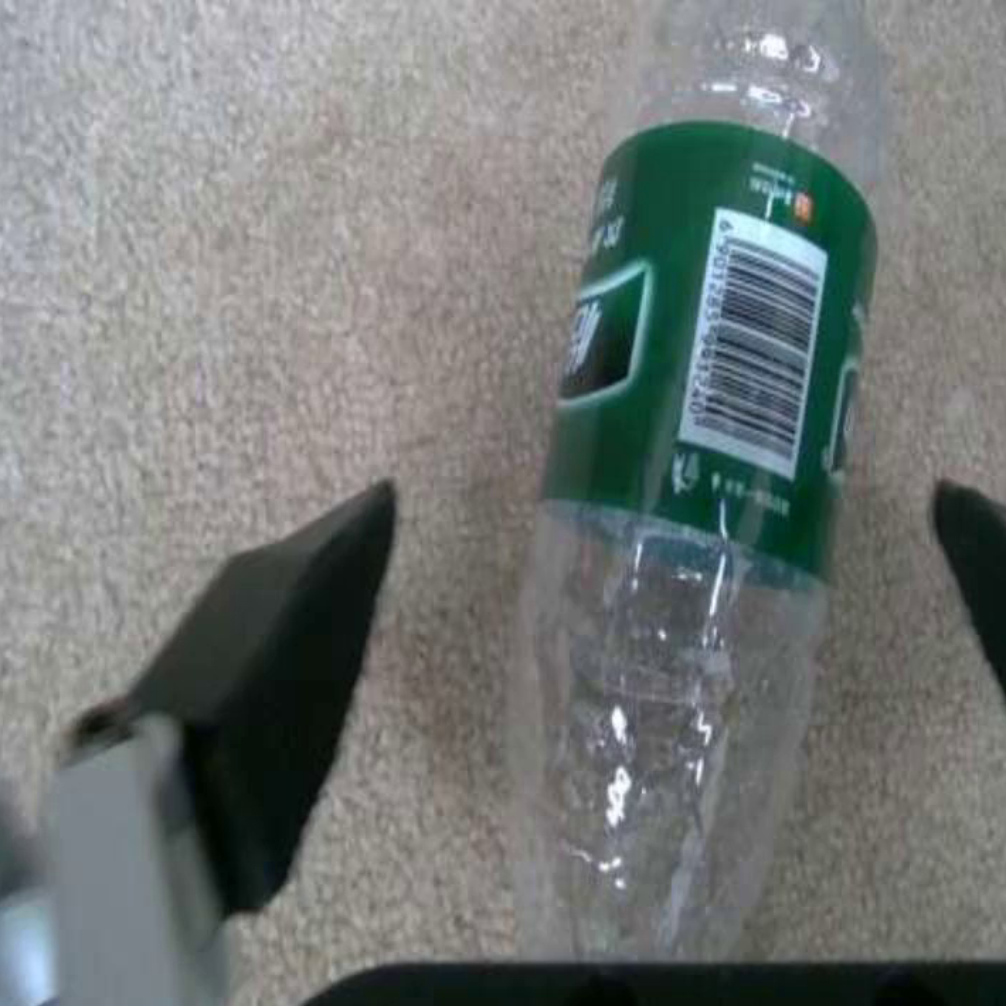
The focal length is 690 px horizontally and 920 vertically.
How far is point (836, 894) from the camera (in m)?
0.166
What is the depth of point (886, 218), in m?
0.196
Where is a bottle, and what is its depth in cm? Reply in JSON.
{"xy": [672, 614], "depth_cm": 11.5}
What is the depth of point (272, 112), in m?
0.175
